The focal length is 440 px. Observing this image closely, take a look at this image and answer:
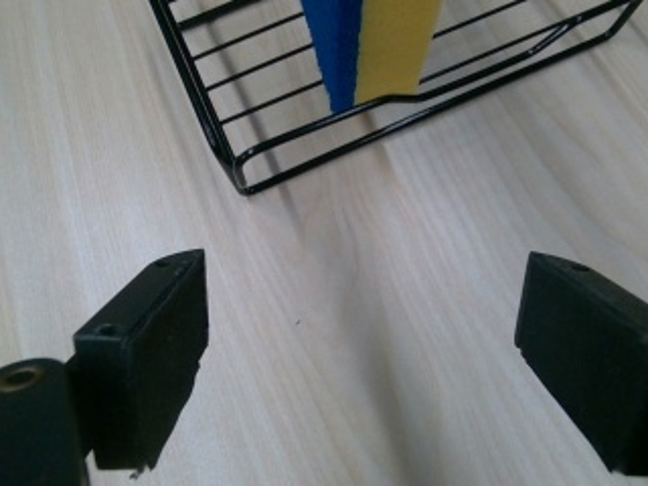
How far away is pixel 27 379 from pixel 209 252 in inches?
5.42

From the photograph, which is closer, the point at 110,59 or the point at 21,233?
the point at 21,233

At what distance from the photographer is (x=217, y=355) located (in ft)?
0.61

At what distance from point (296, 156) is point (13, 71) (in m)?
0.17

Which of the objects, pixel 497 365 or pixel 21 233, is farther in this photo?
pixel 21 233

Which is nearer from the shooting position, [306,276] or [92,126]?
[306,276]

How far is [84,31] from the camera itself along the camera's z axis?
9.52 inches

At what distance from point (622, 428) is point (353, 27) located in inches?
4.56

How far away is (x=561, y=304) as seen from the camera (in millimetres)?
84

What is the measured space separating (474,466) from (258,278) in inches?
4.48

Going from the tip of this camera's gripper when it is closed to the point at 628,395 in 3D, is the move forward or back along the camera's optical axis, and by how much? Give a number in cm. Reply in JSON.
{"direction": "back", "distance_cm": 4.4}

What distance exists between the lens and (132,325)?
2.61 inches

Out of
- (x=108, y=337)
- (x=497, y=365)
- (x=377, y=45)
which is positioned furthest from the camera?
(x=497, y=365)

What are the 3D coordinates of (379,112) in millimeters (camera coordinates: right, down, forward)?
(27, -64, 215)

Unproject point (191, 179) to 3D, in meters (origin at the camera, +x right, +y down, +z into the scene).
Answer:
(-0.063, -0.031, 0.210)

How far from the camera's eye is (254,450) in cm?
17.3

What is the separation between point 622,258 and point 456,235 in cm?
7.0

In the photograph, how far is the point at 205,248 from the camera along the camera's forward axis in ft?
0.65

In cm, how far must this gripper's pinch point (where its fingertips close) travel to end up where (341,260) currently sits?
8.1

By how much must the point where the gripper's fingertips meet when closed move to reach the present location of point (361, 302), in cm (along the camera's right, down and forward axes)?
(0.8, 1.9, 7.5)

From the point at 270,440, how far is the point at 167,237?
0.326ft

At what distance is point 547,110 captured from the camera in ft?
0.69

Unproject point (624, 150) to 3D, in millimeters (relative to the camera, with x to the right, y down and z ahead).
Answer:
(138, -42, 201)

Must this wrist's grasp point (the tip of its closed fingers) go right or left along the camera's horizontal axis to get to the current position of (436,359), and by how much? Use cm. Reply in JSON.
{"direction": "right", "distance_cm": 3.8}

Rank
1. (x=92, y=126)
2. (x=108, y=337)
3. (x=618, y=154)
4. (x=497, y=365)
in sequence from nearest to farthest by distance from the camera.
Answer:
(x=108, y=337) < (x=497, y=365) < (x=618, y=154) < (x=92, y=126)

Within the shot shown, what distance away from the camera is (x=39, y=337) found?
19.2cm

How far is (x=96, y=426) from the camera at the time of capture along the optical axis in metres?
0.07
